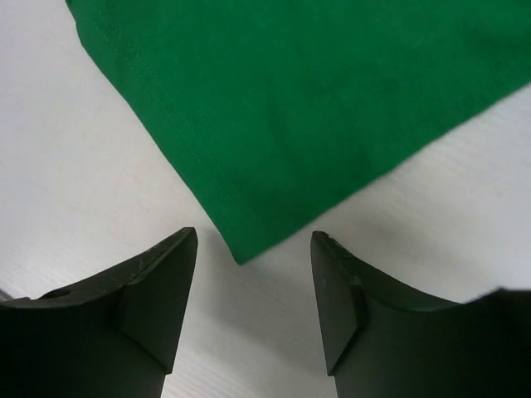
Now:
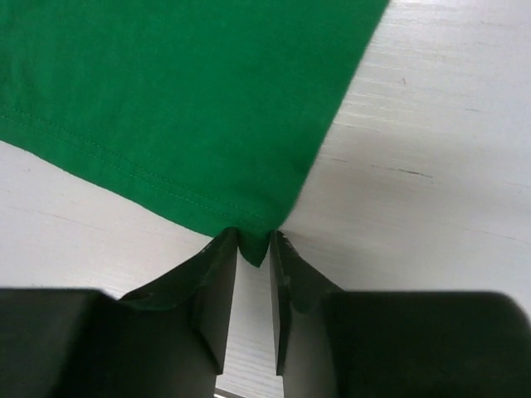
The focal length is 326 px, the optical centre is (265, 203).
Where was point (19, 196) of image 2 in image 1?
[125, 226]
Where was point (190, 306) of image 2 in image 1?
on the gripper
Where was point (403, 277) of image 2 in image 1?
out of view
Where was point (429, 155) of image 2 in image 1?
out of view
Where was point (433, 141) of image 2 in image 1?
out of view
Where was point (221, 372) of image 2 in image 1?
on the gripper
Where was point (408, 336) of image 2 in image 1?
on the gripper
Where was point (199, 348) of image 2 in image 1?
on the gripper
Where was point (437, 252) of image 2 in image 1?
out of view
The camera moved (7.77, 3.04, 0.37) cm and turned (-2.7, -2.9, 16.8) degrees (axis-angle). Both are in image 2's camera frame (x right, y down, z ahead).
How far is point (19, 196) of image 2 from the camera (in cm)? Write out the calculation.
Match in image 1: (125, 226)
Lens distortion: small
Without the rotation = (125, 226) rotated by (2.7, 2.9, -16.8) degrees = (155, 247)
Shift in x = 155 − 19 = 136 px
Pixels from centre = 155 − 265 = -110 px
Depth = (focal length × move right − pixels from centre × move ahead) / shift = (326 × 7.77 − (-110) × 0.37) / 136 = (2533.02 − (-40.7)) / 136 = 2573.72 / 136 = 18.9 cm
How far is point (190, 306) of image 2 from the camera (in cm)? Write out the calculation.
Match in image 1: it moves with the camera, so can't triangulate
Depth ≈ 6.9 cm
